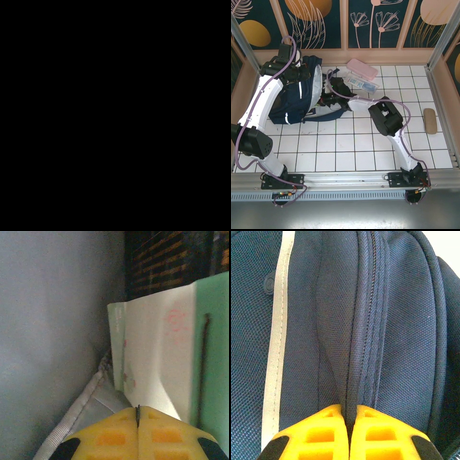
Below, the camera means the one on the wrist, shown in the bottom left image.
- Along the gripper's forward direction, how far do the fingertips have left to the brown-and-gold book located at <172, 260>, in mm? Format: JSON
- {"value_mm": 70}
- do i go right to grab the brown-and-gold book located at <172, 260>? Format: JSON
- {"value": true}
